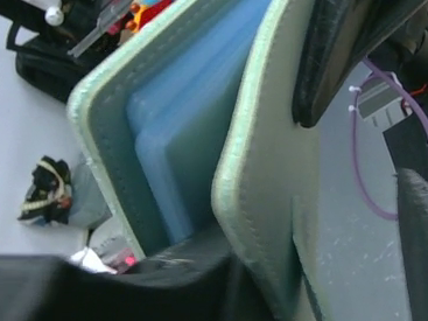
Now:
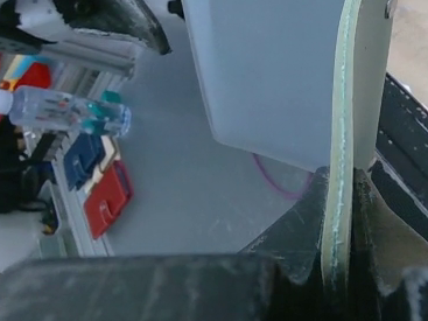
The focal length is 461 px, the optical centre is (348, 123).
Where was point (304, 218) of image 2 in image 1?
on the gripper
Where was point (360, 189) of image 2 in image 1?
on the gripper
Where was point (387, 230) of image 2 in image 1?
on the gripper
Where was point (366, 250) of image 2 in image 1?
on the gripper
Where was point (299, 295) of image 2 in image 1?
on the gripper
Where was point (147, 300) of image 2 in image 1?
on the gripper
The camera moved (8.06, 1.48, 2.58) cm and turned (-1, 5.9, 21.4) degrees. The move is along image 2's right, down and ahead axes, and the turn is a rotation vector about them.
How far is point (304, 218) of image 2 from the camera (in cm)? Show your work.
Same point in image 1: it moves with the camera, so can't triangulate
Estimated depth ≈ 9.9 cm
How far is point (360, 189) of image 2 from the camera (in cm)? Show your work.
Same point in image 1: it moves with the camera, so can't triangulate
Estimated depth ≈ 12.0 cm
